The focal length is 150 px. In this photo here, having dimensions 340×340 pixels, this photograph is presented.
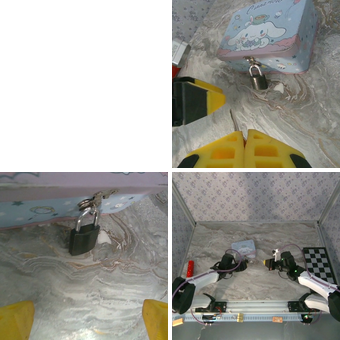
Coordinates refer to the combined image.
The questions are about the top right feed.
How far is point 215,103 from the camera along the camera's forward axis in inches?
8.33

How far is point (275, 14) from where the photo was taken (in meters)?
0.253

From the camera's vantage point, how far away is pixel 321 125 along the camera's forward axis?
0.701 ft

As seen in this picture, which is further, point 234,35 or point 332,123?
point 234,35

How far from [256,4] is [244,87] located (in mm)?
175

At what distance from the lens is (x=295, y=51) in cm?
21.3

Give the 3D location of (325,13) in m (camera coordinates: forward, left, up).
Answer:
(0.293, -0.134, 0.138)

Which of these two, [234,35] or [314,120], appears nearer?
[314,120]

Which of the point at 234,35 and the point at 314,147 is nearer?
the point at 314,147

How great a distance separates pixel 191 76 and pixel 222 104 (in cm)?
31.5

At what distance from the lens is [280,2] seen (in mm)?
259

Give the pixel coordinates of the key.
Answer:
(233, 120)

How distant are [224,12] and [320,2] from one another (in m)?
0.369

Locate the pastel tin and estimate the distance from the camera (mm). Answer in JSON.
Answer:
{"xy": [272, 30], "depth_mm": 240}

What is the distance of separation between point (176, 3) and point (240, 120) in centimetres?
61.1

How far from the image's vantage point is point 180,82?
0.626ft

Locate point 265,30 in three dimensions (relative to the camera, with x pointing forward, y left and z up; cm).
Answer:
(25.0, -1.5, 9.1)

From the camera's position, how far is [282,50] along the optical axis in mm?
211

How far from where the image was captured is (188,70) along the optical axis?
1.694 feet
